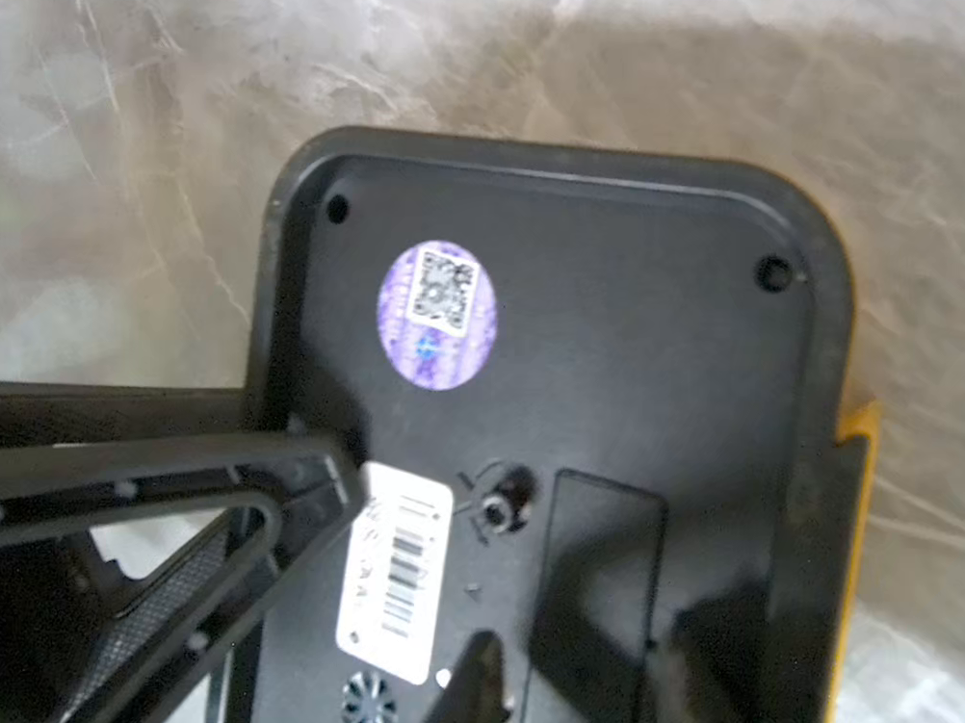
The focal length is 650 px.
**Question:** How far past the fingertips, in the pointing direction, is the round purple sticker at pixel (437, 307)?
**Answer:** 33 mm ahead.

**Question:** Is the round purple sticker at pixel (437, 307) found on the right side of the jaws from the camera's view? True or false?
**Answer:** False

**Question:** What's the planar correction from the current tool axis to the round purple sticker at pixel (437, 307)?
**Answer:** Move 23 mm left and 39 mm up.

